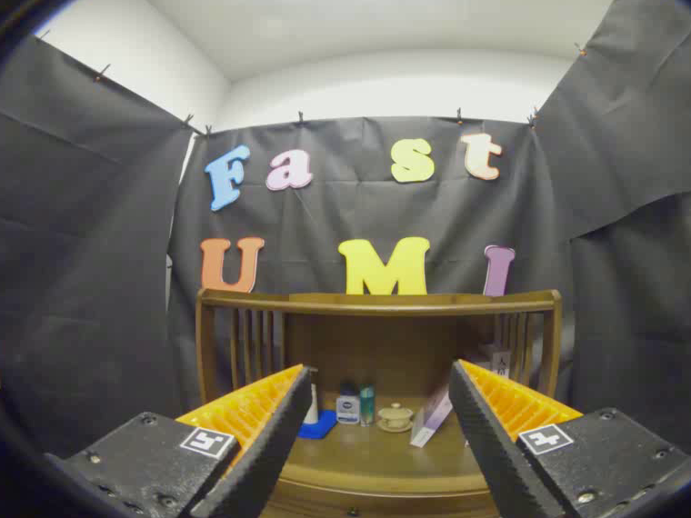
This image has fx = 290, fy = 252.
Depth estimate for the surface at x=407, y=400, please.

It's roughly 65.3 centimeters from the lens.

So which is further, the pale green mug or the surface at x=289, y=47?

I don't see a pale green mug.

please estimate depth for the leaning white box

Estimated at 49.4 centimeters.

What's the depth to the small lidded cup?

Roughly 59.3 centimeters from the viewpoint.

